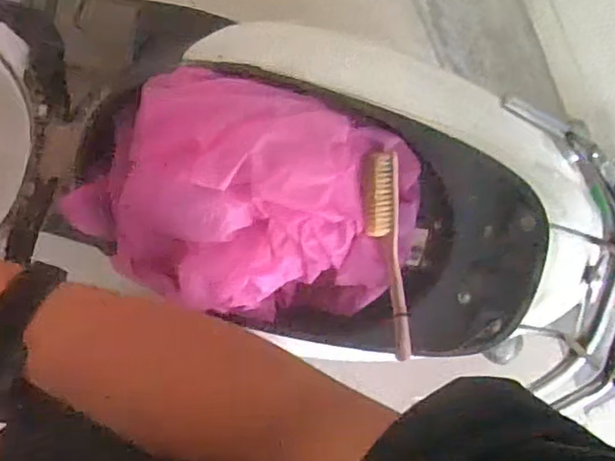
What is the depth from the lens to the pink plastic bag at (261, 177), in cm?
66.6
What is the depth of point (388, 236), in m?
0.644
